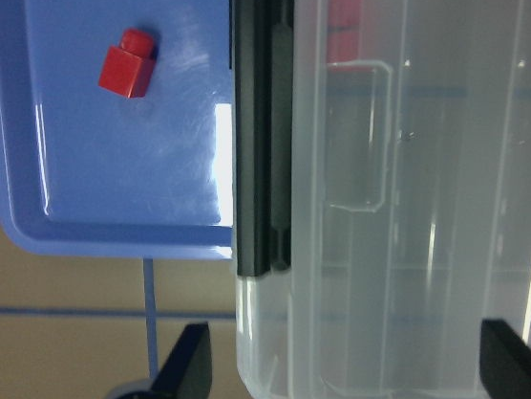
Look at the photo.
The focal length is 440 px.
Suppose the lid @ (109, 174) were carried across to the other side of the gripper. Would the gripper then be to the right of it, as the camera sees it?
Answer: No
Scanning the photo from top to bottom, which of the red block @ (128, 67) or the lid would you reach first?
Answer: The red block
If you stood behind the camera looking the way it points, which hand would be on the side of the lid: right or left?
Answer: Left
